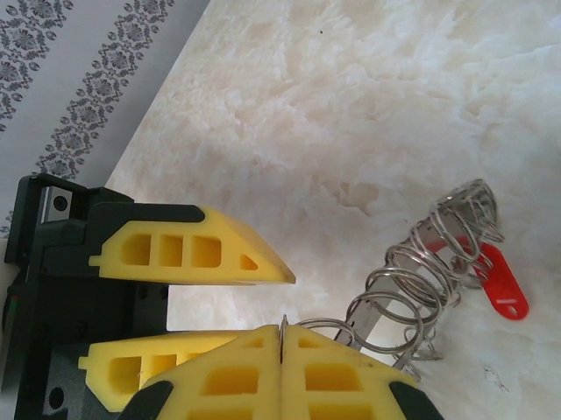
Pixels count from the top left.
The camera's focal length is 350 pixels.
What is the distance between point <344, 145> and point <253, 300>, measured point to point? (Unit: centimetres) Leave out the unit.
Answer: 17.3
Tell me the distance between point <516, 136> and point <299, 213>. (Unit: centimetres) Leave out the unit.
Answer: 18.4
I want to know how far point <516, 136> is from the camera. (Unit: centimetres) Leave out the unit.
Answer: 23.6
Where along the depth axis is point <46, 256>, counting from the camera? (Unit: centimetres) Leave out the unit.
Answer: 11.9
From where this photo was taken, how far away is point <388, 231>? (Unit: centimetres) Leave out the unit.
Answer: 27.2
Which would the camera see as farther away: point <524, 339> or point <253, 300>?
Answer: point <253, 300>
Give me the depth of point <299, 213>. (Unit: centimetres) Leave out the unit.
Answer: 33.6
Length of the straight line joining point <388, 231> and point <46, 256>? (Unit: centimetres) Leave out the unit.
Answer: 22.7
